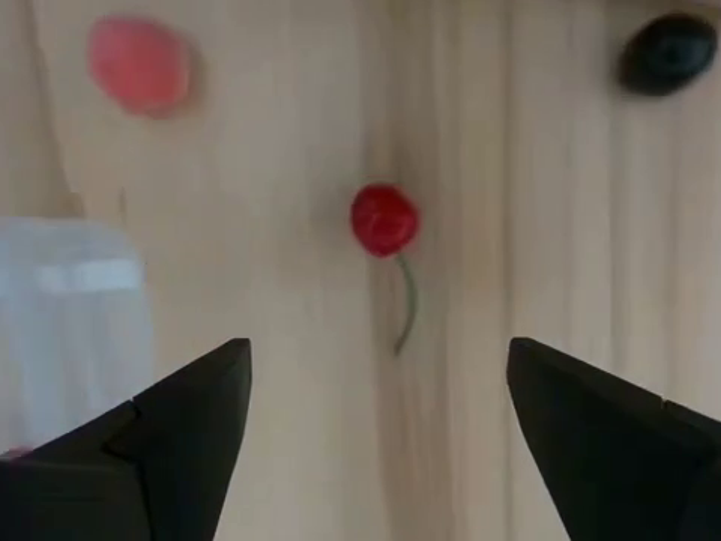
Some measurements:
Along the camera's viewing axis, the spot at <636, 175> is 7 in out.
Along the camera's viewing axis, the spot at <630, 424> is 3 in out.
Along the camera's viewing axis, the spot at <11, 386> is 8 in out.
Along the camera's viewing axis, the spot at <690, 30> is 6 in out.
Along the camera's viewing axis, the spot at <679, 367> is 7 in out.
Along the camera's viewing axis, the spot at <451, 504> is 8 in out.
